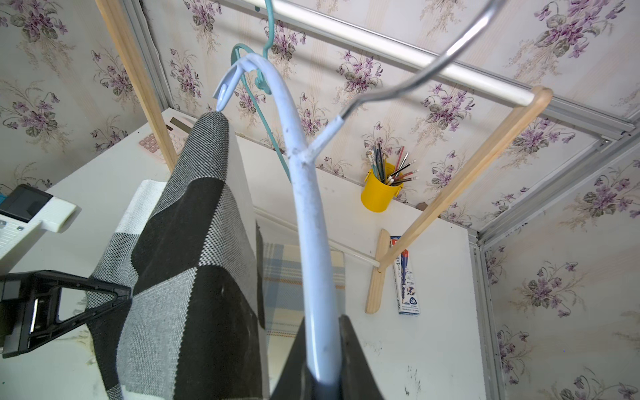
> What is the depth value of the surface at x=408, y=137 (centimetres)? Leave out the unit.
63.7
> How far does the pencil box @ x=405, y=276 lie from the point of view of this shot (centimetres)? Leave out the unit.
57.8
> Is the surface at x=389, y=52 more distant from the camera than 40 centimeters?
Nope
